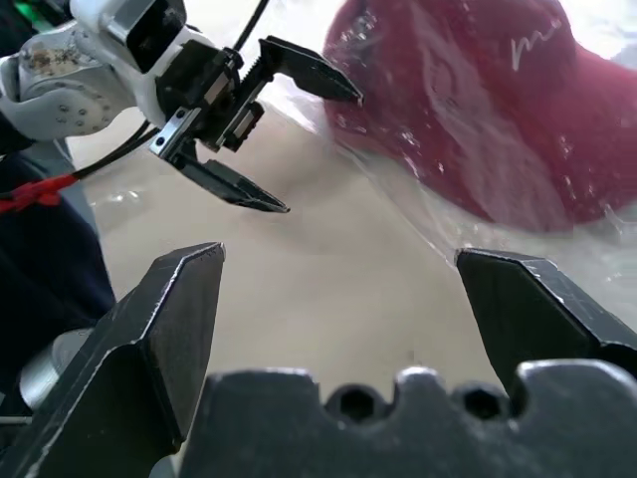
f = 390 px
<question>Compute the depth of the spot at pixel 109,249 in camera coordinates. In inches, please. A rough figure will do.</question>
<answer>I'd estimate 11 inches.</answer>
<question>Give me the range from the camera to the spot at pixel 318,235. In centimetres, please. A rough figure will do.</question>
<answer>The depth is 25 centimetres.</answer>
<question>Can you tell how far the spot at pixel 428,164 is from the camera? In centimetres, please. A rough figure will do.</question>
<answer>Around 25 centimetres.</answer>
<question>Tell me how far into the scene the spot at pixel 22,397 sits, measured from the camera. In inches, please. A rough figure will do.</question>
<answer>12 inches or so.</answer>
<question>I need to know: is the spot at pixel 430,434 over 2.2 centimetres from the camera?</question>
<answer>yes</answer>
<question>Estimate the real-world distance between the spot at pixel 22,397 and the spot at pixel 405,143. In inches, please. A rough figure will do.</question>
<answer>Roughly 14 inches in a straight line.</answer>
